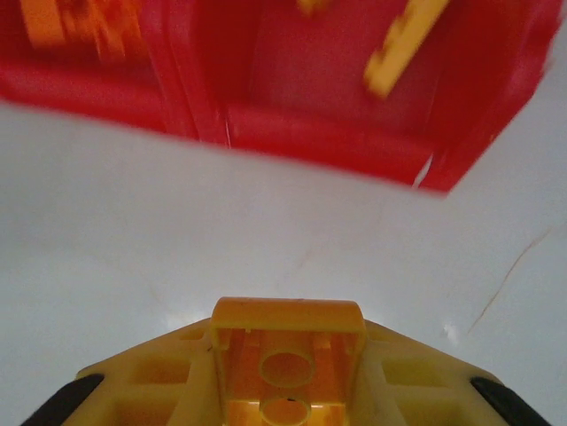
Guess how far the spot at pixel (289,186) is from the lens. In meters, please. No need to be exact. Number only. 0.20
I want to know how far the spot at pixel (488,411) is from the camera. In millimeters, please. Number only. 54
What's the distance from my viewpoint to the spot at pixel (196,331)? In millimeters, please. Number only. 83
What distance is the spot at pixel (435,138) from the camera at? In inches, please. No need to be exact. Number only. 6
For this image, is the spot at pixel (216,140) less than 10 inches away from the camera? yes
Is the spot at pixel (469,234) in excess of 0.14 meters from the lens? yes
